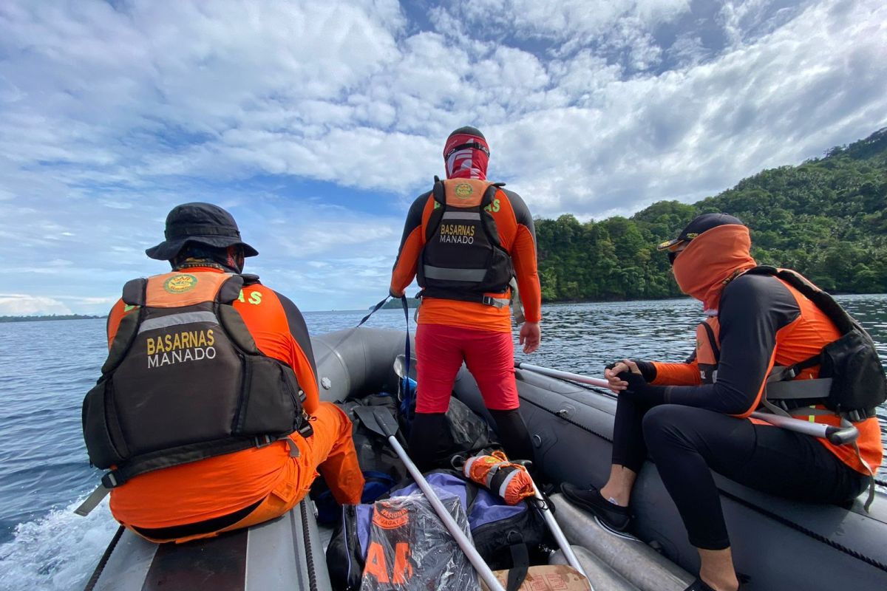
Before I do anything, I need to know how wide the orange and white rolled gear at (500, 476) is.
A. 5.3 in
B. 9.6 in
A
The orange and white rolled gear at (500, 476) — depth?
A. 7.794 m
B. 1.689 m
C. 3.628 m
B
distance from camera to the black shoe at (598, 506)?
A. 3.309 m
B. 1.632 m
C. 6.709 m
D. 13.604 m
B
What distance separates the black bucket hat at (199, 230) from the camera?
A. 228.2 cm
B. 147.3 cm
B
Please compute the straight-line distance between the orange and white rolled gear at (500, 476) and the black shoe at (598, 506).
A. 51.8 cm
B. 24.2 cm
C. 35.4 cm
C
